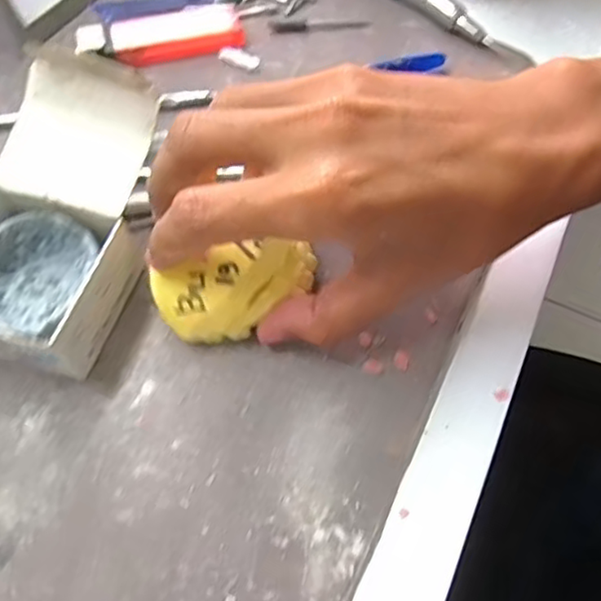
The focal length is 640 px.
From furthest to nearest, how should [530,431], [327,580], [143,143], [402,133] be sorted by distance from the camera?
[530,431], [143,143], [327,580], [402,133]

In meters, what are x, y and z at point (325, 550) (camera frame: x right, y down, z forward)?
(0.010, 0.086, 0.228)

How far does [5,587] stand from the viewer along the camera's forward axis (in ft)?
0.75

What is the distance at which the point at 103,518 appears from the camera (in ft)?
0.78

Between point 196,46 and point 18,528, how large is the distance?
230 millimetres

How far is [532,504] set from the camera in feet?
1.49

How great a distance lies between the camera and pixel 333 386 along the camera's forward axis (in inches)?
9.98

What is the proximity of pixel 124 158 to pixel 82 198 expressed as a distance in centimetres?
2.1

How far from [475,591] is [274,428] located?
0.27m

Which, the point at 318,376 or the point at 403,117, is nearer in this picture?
the point at 403,117

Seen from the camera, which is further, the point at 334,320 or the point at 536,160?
the point at 334,320

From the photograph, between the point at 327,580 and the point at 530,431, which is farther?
the point at 530,431

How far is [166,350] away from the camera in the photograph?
26.2 centimetres

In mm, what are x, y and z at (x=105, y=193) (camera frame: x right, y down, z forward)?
(-72, -41, 250)

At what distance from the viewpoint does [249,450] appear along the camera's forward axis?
243mm

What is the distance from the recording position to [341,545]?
228 millimetres

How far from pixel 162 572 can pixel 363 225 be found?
0.444 ft

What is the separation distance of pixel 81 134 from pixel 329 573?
0.19 meters

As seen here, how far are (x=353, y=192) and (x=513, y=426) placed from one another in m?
0.37

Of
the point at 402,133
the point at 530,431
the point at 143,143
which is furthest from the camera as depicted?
the point at 530,431

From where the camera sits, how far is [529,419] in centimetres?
49.9

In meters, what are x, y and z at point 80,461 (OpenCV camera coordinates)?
(-0.078, 0.057, 0.247)

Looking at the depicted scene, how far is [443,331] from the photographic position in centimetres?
26.2
